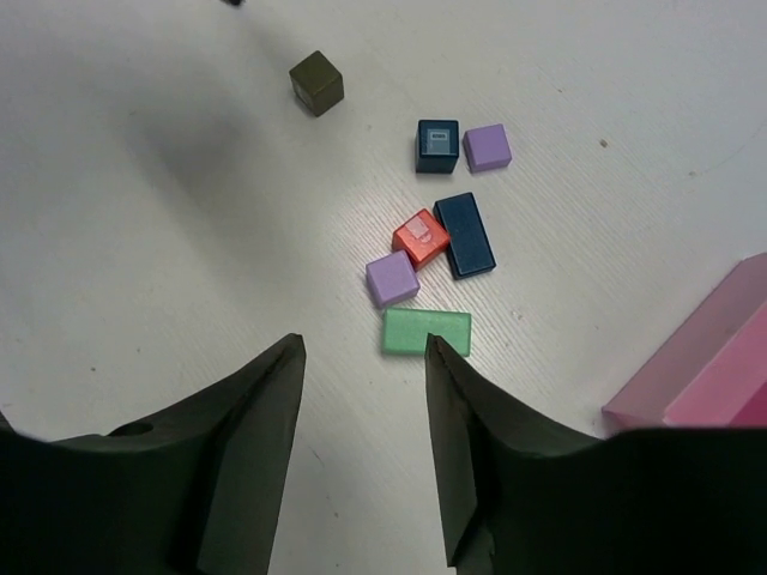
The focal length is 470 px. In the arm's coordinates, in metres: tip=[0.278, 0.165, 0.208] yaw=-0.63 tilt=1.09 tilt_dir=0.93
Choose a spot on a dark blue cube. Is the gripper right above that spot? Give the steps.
Dark blue cube: at (438, 149)
Where the gripper would land: (369, 371)
Error right in the picture ≈ 0.048 m
Error up in the picture ≈ 0.156 m
Picture right, in the arm's axes = (cos(yaw), sin(yaw)) = (cos(-0.63), sin(-0.63)) = (0.808, -0.589)
Picture up, in the arm's axes = (-sin(yaw), cos(yaw)) = (0.589, 0.808)
Move = error right · picture right + error up · picture up = 0.048 · (0.808, -0.589) + 0.156 · (0.589, 0.808) = (0.131, 0.098) m
Target = tip + move = (0.278, 0.165) + (0.131, 0.098) = (0.409, 0.263) m
Length of the move = √(0.131² + 0.098²) = 0.164 m
Lined up (within 0.02 m)? 0.164 ≥ 0.02, so no
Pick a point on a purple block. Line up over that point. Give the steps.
Purple block: at (392, 280)
Where the gripper would land: (369, 371)
Error right in the picture ≈ 0.015 m
Error up in the picture ≈ 0.059 m
Picture right, in the arm's axes = (cos(yaw), sin(yaw)) = (cos(-0.63), sin(-0.63)) = (0.808, -0.589)
Picture up, in the arm's axes = (-sin(yaw), cos(yaw)) = (0.589, 0.808)
Move = error right · picture right + error up · picture up = 0.015 · (0.808, -0.589) + 0.059 · (0.589, 0.808) = (0.047, 0.039) m
Target = tip + move = (0.278, 0.165) + (0.047, 0.039) = (0.325, 0.204) m
Length of the move = √(0.047² + 0.039²) = 0.061 m
Lined up to begin with (within 0.02 m)? 0.061 ≥ 0.02, so no
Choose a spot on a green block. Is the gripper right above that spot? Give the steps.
Green block: at (405, 326)
Where the gripper would land: (369, 371)
Error right in the picture ≈ 0.024 m
Error up in the picture ≈ 0.028 m
Picture right, in the arm's axes = (cos(yaw), sin(yaw)) = (cos(-0.63), sin(-0.63)) = (0.808, -0.589)
Picture up, in the arm's axes = (-sin(yaw), cos(yaw)) = (0.589, 0.808)
Move = error right · picture right + error up · picture up = 0.024 · (0.808, -0.589) + 0.028 · (0.589, 0.808) = (0.036, 0.008) m
Target = tip + move = (0.278, 0.165) + (0.036, 0.008) = (0.314, 0.173) m
Length of the move = √(0.036² + 0.008²) = 0.037 m
Lined up (within 0.02 m)? 0.037 ≥ 0.02, so no
